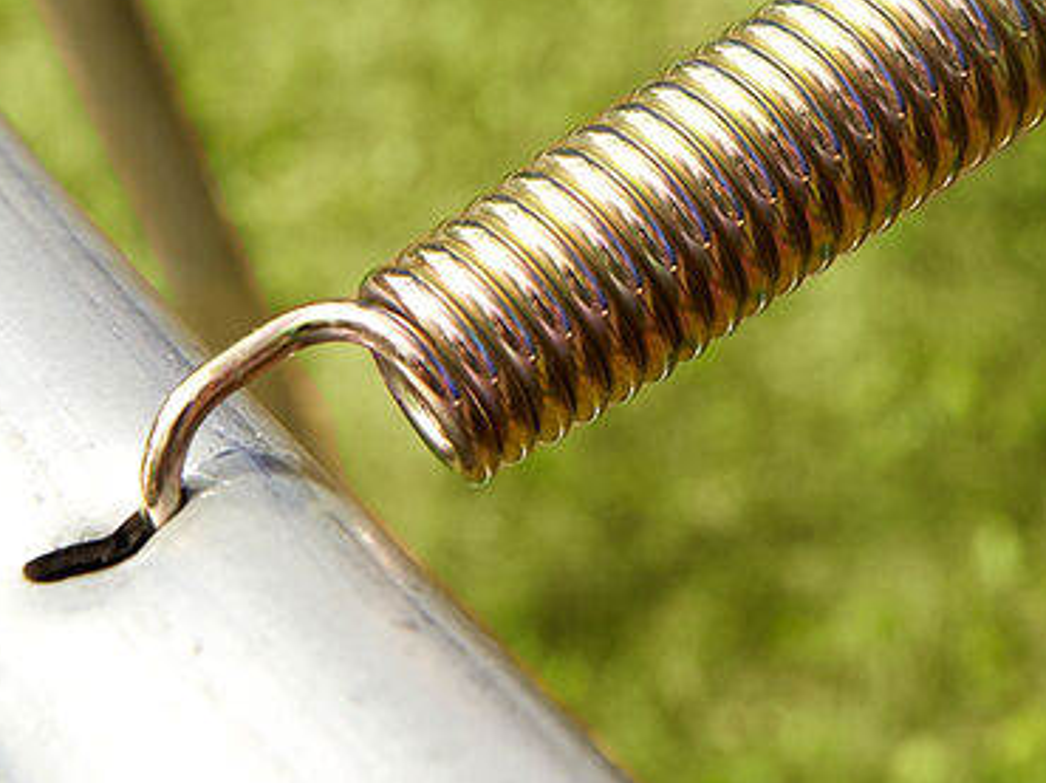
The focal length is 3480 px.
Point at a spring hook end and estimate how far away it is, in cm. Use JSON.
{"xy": [204, 402], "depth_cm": 26.6}
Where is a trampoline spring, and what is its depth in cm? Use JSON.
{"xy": [809, 125], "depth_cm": 30.7}
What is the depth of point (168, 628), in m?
0.254
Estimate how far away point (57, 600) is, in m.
0.260
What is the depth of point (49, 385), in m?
0.276
